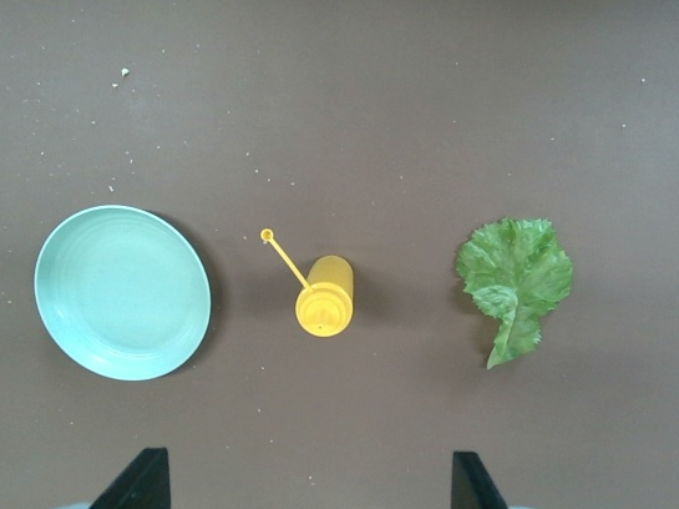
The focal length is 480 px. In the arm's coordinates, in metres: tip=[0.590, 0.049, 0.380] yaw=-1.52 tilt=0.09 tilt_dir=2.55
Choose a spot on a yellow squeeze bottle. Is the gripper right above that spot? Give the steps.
Yellow squeeze bottle: at (322, 298)
Going straight down, the gripper lands at: (346, 305)
Offset right in the picture ~ -0.019 m
Offset up in the picture ~ 0.006 m
Picture right, in the arm's axes = (cos(yaw), sin(yaw)) = (cos(-1.52), sin(-1.52)) = (0.051, -0.999)
Picture up, in the arm's axes = (-sin(yaw), cos(yaw)) = (0.999, 0.051)
Move = offset right * picture right + offset up * picture up = -0.019 * (0.051, -0.999) + 0.006 * (0.999, 0.051) = (0.005, 0.019) m
Goal = tip + move = (0.590, 0.049) + (0.005, 0.019) = (0.595, 0.068) m
Distance to move = sqrt(0.005**2 + 0.019**2) = 0.01965 m
Lined up (within 0.02 m)? 0.01965 < 0.02, so yes
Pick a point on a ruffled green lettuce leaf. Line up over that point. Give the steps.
Ruffled green lettuce leaf: at (515, 283)
Going straight down, the gripper lands at: (346, 305)
Offset right in the picture ~ 0.179 m
Offset up in the picture ~ -0.009 m (measured parallel to the ground, though from here the point appears above the landing spot)
Picture right, in the arm's axes = (cos(yaw), sin(yaw)) = (cos(-1.52), sin(-1.52)) = (0.051, -0.999)
Picture up, in the arm's axes = (-sin(yaw), cos(yaw)) = (0.999, 0.051)
Move = offset right * picture right + offset up * picture up = 0.179 * (0.051, -0.999) + (-0.009) * (0.999, 0.051) = (0.000, -0.179) m
Goal = tip + move = (0.590, 0.049) + (0.000, -0.179) = (0.590, -0.130) m
Distance to move = sqrt(0.000**2 + (-0.179)**2) = 0.179 m
Lined up to begin with (within 0.02 m)? 0.179 >= 0.02, so no
